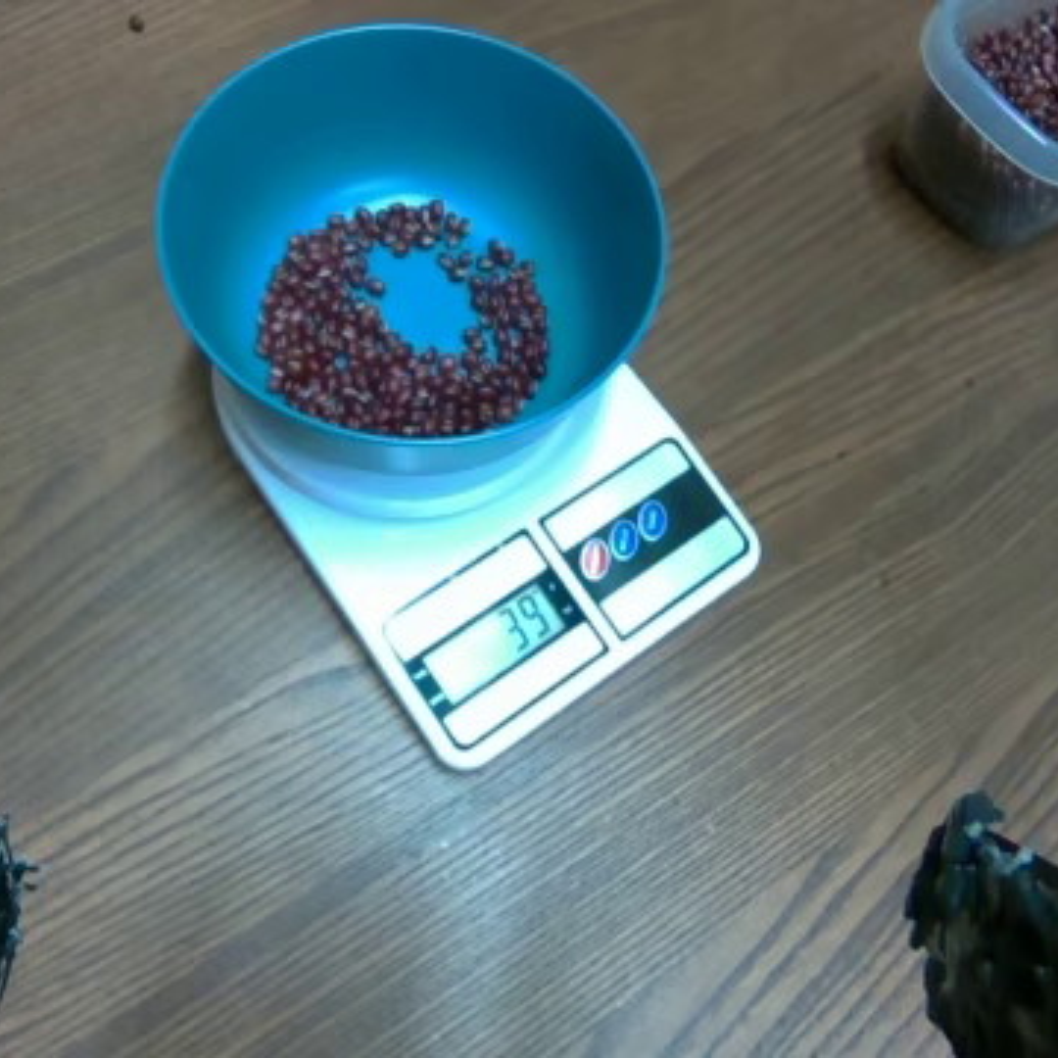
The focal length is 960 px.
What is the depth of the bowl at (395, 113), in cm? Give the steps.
True span: about 16.1 cm
Opposite edges: (245, 71), (578, 403)
Span in the image = sqrt((578 - 245)^2 + (403 - 71)^2) = 470 px
Depth = focal length * true span / span in the image = 960 * 16.1 / 470 = 32.9 cm
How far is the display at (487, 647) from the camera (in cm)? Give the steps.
True span: about 5.0 cm
Opposite edges: (439, 681), (551, 605)
Span in the image = sqrt((551 - 439)^2 + (681 - 605)^2) = 135 px
Depth = focal length * true span / span in the image = 960 * 5.0 / 135 = 35.6 cm
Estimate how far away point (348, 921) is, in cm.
32.8
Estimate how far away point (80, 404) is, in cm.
38.8
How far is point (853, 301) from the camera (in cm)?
44.3
